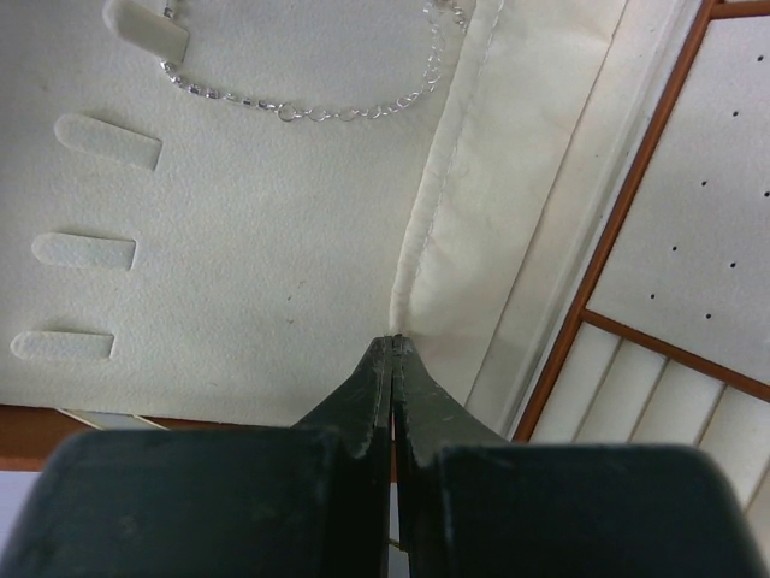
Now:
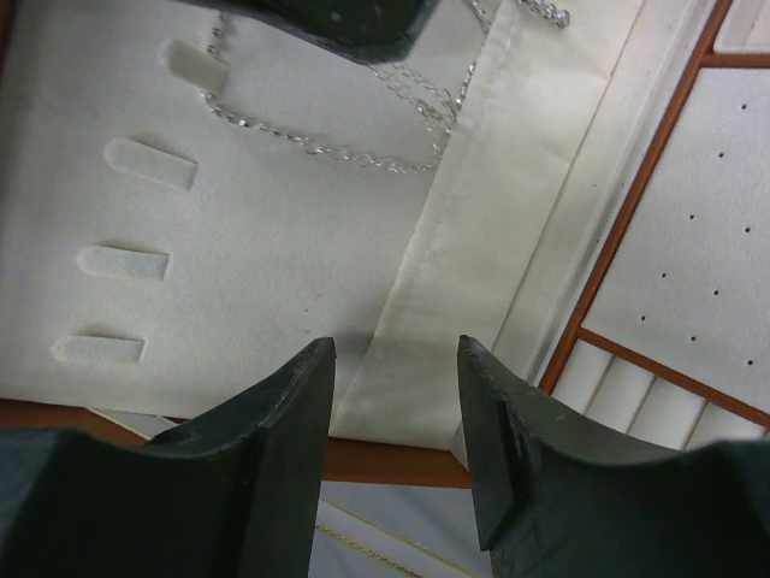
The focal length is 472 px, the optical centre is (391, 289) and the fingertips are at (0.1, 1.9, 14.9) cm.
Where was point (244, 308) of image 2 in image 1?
[221, 298]
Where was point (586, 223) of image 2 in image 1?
[589, 197]
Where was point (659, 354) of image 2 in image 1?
[671, 335]
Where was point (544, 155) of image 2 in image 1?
[544, 126]
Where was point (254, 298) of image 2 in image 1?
[231, 286]
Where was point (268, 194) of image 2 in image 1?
[241, 173]
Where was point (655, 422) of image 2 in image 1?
[667, 408]
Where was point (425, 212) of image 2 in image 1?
[420, 195]
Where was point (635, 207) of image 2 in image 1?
[642, 177]
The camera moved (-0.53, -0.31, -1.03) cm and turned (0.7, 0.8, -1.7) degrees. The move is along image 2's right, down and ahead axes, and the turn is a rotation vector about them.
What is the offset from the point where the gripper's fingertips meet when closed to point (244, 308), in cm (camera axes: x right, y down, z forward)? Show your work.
Same point in image 1: (221, 298)
Lens distortion: small
Corrected for the turn = (221, 298) rotated by (-0.7, -0.8, 1.7) degrees = (213, 299)
Shift in x = 213 - 244 = -31 px
Pixels from centre = 213 - 391 = -178 px
Depth = (focal length * move right - pixels from centre * move ahead) / shift = (472 * (-0.53) - (-178) * (-1.03)) / (-31) = (-250.16 - 183.34) / (-31) = -433.5 / (-31) = 14.0 cm
Right of the camera = (x - centre x) * depth / focal length = (244 - 391) * 14.0 / 472 = -4.4 cm
Down from the camera = (y - centre y) * depth / focal length = (308 - 289) * 14.0 / 472 = 0.6 cm
Offset = (right, down, depth) - fingertips = (-4.4, 0.6, 14.0) - (0.1, 1.9, 14.9) = (-4.5, -1.3, -0.9) cm
Between the fingers? maybe
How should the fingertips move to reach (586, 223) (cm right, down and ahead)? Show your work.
Same point in image 1: (589, 197)
Lens distortion: small
Corrected for the turn = (589, 197) rotated by (-0.7, -0.8, 1.7) degrees = (583, 209)
Shift in y = 209 - 223 = -14 px
Pixels from centre = 209 - 289 = -80 px
Depth = (focal length * move down - pixels from centre * move ahead) / shift = (472 * (-0.31) - (-80) * (-1.03)) / (-14) = (-146.32 - 82.4) / (-14) = -228.72 / (-14) = 16.3 cm
Right of the camera = (x - centre x) * depth / focal length = (586 - 391) * 16.3 / 472 = 6.7 cm
Down from the camera = (y - centre y) * depth / focal length = (223 - 289) * 16.3 / 472 = -2.3 cm
Offset = (right, down, depth) - fingertips = (6.7, -2.3, 16.3) - (0.1, 1.9, 14.9) = (6.6, -4.2, 1.4) cm
Between the fingers? no
